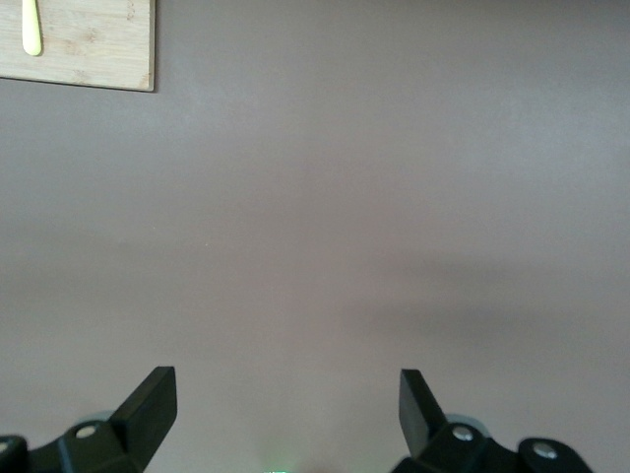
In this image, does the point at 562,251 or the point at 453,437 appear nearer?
the point at 453,437

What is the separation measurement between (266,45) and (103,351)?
0.551m

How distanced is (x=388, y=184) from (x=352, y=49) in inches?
7.78

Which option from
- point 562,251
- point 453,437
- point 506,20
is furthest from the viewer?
point 562,251

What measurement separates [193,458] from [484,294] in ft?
1.902

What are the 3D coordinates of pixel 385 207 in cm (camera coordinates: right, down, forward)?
(10.3, -4.7, 58.0)

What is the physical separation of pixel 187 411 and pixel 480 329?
51.5cm

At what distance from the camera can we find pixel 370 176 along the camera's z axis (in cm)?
57.1

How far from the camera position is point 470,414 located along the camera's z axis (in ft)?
2.132

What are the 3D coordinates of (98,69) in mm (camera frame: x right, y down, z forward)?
(-309, -238, 533)

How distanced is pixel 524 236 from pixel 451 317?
6.66 inches

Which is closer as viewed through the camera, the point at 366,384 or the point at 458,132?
the point at 458,132

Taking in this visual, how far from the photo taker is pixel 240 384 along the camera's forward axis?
643 millimetres

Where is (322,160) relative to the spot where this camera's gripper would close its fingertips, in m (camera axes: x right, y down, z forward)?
(0.018, -0.175, 0.403)

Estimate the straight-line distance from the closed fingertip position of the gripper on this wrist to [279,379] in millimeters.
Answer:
512

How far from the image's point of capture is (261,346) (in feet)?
2.062

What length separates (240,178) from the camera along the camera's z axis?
0.574 m

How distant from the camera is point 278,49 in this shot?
53.6 centimetres

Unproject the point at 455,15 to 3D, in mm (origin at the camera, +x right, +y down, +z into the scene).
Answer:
(191, -310, 525)

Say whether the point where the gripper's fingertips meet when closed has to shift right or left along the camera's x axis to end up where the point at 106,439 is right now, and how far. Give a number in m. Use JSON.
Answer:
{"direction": "left", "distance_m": 0.048}

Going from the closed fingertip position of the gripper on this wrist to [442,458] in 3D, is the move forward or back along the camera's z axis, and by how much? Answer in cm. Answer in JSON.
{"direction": "back", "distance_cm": 6.9}

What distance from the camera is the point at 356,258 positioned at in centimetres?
59.6

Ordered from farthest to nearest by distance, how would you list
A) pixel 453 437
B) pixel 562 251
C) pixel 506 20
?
1. pixel 562 251
2. pixel 506 20
3. pixel 453 437

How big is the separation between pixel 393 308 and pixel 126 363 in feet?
1.493

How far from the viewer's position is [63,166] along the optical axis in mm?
572

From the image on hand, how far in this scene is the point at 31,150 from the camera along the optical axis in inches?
22.35

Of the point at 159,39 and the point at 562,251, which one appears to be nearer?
the point at 159,39
